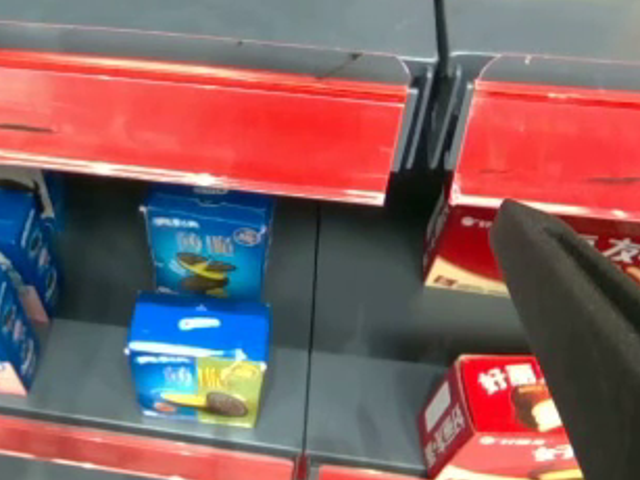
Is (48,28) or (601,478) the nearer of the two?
(601,478)

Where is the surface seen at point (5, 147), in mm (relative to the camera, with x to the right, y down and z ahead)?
(-113, -34, 230)

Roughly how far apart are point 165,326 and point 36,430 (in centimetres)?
18.1

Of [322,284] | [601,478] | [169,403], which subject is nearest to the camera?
[601,478]

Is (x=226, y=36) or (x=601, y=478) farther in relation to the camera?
(x=226, y=36)

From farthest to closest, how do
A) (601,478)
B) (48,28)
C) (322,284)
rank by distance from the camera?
(322,284) → (48,28) → (601,478)

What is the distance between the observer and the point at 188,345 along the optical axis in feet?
1.510

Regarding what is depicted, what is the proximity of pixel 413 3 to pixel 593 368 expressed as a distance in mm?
164

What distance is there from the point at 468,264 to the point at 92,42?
1.550ft

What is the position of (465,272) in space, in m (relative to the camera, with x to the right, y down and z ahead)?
(0.125, 0.029, 0.642)

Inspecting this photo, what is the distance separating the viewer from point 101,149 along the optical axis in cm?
23.1

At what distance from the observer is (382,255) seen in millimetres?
667

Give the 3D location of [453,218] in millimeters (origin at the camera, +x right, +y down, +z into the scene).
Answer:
(106, -18, 593)

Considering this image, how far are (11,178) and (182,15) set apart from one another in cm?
33.5

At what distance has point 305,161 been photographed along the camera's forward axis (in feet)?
0.767

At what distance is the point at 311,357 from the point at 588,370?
0.512 meters

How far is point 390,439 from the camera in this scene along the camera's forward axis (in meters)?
0.578

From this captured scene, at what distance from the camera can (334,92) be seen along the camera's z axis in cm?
21.8

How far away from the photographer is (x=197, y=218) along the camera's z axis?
51.2cm

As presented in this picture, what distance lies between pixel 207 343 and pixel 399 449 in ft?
0.664

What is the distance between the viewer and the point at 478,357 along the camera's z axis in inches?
20.70

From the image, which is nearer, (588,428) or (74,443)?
(588,428)

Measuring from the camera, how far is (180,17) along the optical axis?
0.728 ft
